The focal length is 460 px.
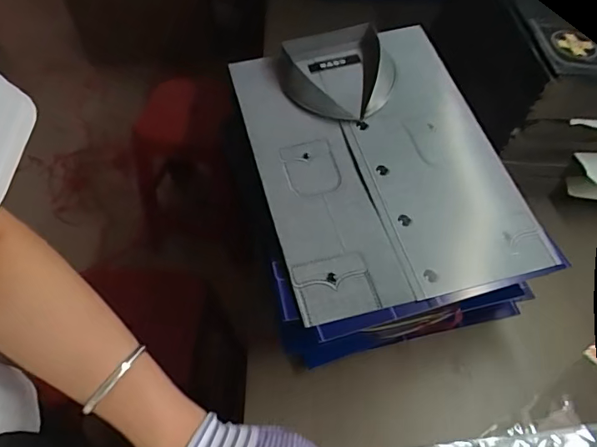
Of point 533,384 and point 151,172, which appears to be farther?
point 151,172

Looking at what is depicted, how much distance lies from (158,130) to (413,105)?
0.951 m

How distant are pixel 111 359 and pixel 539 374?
1.508 feet

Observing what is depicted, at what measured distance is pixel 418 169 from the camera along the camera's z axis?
1.789 ft

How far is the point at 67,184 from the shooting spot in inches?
66.31

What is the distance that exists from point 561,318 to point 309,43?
0.499 m

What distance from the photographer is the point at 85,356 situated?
344mm

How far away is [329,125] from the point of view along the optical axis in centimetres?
58.6

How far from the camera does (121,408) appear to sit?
33.2 centimetres

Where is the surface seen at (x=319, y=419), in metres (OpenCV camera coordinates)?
(0.024, 0.221, 0.525)

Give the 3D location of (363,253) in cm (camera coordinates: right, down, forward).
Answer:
(6.8, 3.1, 49.2)

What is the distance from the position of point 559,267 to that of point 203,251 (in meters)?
1.199

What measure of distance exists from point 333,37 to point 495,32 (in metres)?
0.339

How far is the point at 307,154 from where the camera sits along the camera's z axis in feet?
1.847

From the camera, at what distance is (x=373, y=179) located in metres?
0.542

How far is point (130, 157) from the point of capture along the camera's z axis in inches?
65.52

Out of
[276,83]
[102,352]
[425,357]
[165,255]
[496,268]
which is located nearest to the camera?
[102,352]

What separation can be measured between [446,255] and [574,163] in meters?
0.317

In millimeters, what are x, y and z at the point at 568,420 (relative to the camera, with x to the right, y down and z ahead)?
(293, 214, 504)

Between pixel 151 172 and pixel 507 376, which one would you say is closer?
pixel 507 376

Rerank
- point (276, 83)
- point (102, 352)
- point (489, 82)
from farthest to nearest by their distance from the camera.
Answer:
point (489, 82) → point (276, 83) → point (102, 352)

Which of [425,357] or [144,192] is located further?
[144,192]

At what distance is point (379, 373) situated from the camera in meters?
0.541
